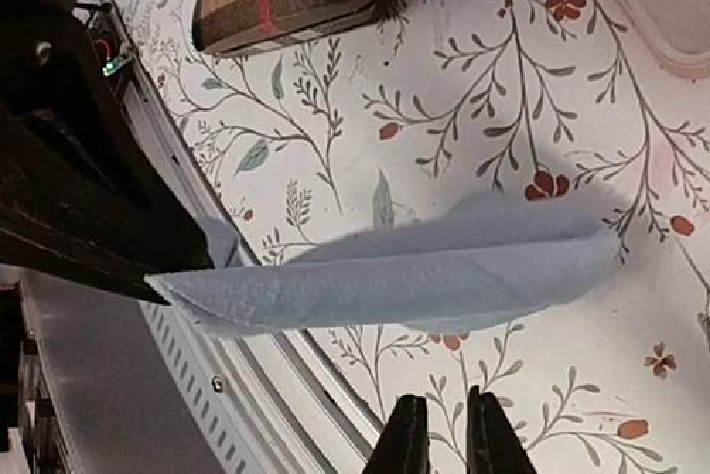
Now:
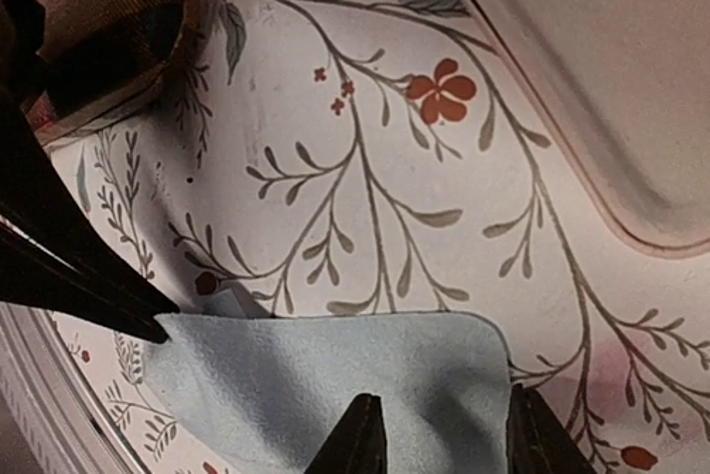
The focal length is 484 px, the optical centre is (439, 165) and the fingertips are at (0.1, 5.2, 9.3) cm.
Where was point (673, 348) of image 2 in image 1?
[700, 146]
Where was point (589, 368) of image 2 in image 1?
[649, 159]
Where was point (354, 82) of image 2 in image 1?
[513, 0]
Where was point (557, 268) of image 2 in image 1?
[630, 97]
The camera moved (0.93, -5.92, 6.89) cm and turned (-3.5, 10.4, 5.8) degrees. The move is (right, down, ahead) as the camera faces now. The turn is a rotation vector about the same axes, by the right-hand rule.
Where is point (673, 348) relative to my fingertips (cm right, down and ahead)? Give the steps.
Same point in image 1: (700, 146)
Lens distortion: too large to triangulate
Estimated depth ~ 8.5 cm
Right of the camera ~ 4.7 cm
Down from the camera ~ 3.7 cm
From the fingertips = (right, down, depth) - fingertips = (4.7, 3.7, 8.5) - (0.1, 5.2, 9.3) = (4.6, -1.5, -0.8) cm
Would the fingertips close on that exact spot? maybe
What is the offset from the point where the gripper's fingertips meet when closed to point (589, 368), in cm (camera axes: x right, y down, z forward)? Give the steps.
Same point in image 1: (649, 159)
Lens distortion: too large to triangulate
Estimated depth ~ 9.1 cm
Right of the camera ~ 3.1 cm
Down from the camera ~ 4.2 cm
From the fingertips = (right, down, depth) - fingertips = (3.1, 4.2, 9.1) - (0.1, 5.2, 9.3) = (3.0, -1.0, -0.2) cm
Would the fingertips close on that exact spot? maybe
